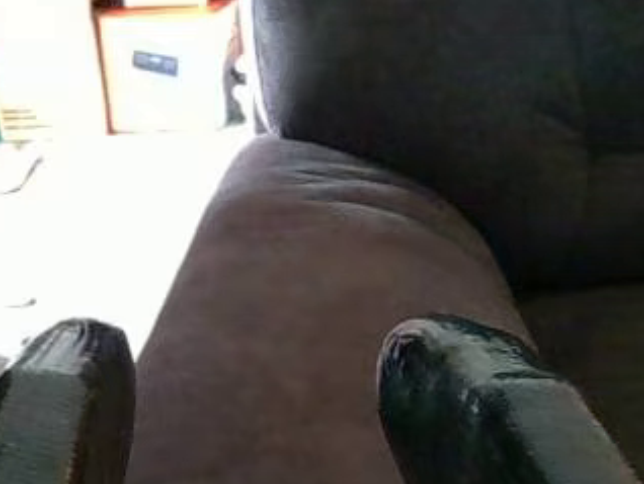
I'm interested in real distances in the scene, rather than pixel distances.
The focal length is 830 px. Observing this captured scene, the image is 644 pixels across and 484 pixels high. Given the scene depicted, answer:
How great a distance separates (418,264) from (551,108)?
0.273 meters

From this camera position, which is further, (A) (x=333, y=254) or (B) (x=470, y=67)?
(B) (x=470, y=67)

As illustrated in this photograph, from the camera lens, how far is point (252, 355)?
1.462 ft

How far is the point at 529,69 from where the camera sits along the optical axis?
779 millimetres

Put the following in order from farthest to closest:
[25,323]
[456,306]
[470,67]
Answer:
[25,323], [470,67], [456,306]

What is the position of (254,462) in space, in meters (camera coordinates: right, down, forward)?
(-0.032, 0.103, 0.373)

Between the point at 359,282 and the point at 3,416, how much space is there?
47.1cm

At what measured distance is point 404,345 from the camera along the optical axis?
4.00 inches

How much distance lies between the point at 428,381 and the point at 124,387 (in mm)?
34

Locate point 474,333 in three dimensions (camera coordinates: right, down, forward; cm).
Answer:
(1.7, 1.0, 9.5)

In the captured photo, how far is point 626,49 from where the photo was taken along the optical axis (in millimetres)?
788

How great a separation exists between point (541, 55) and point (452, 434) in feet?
2.437

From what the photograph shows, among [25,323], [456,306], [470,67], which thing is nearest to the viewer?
[456,306]

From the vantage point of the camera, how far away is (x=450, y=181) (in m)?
0.787

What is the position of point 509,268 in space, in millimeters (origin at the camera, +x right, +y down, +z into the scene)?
(176, 27, 814)

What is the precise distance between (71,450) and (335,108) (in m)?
0.741

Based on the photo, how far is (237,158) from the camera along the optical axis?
823mm

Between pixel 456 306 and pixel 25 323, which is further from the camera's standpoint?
pixel 25 323

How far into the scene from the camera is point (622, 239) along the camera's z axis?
0.822m

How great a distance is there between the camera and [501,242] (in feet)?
2.642

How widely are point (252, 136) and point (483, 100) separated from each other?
0.808 ft

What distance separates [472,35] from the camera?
0.774m
